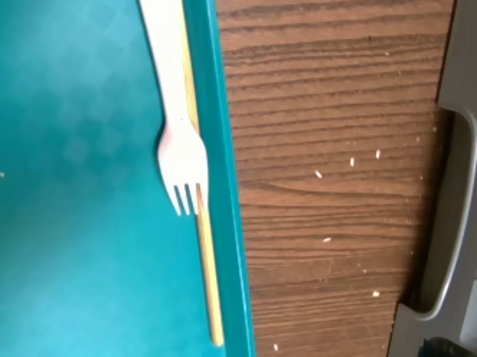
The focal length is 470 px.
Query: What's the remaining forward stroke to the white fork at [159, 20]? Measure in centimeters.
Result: 16.9 centimeters along the approach axis.
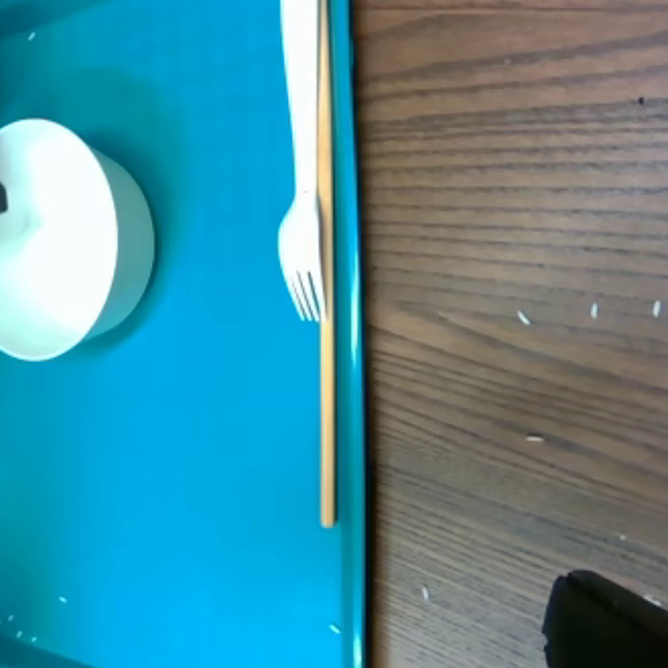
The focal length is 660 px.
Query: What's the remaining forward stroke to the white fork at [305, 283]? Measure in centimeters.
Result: 21.1 centimeters along the approach axis.
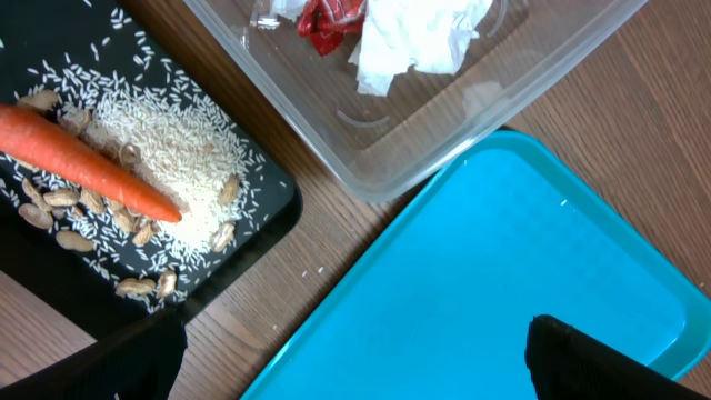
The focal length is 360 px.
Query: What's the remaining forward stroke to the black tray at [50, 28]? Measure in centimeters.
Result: 19.1 centimeters along the approach axis.
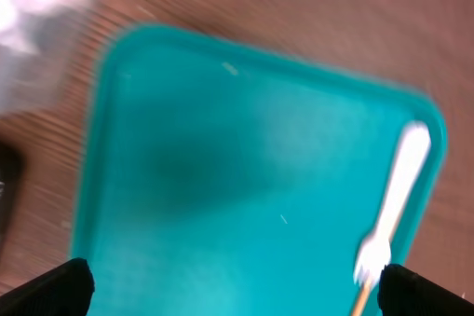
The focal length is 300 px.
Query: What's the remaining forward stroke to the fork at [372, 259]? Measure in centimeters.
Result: 14.7 centimeters along the approach axis.
